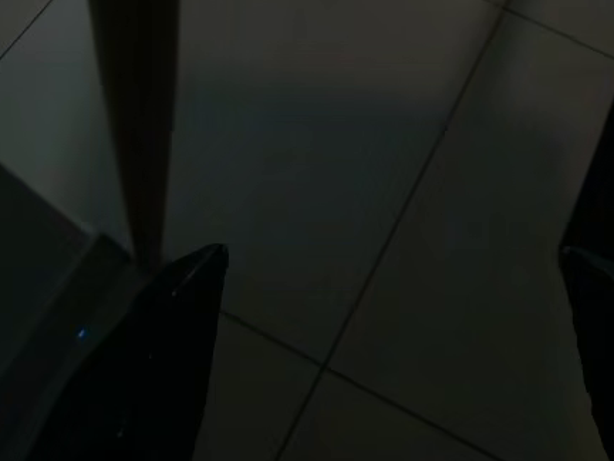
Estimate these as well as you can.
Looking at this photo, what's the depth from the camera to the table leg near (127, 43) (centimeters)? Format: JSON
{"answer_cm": 32.0}
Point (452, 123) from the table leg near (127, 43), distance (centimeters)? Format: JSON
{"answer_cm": 57.0}
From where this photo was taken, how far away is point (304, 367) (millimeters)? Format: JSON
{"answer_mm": 700}
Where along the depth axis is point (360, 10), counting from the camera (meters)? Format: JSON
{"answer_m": 0.845}
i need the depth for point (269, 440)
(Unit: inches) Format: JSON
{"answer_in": 26.6}
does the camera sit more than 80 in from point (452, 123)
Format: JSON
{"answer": false}
